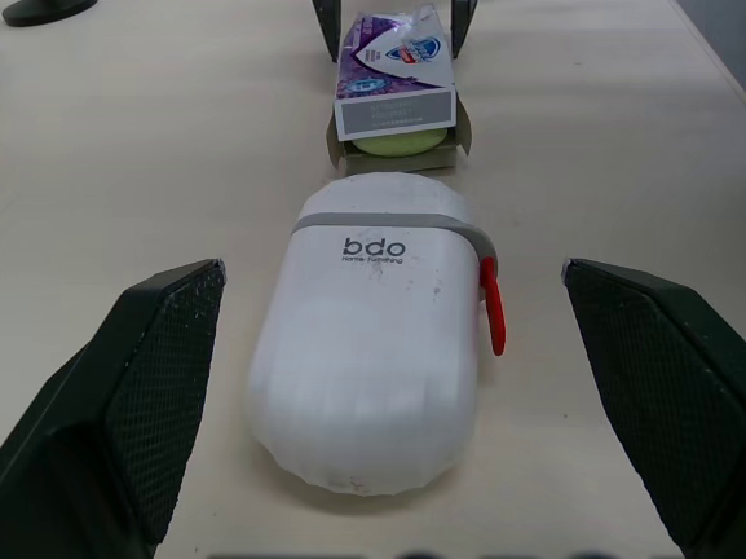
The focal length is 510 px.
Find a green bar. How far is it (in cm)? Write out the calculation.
Pixel: (397, 141)
Endpoints: (361, 150), (444, 140)
Apparent size = √((444 - 361)² + (150 - 140)²) = 84 px
Physical size ≈ 3.9 cm
Depth = focal length · physical size / apparent size = 510 · 3.9 / 84 = 23.7 cm
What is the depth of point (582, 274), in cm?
9.5
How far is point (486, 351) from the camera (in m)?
0.164
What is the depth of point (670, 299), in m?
0.073
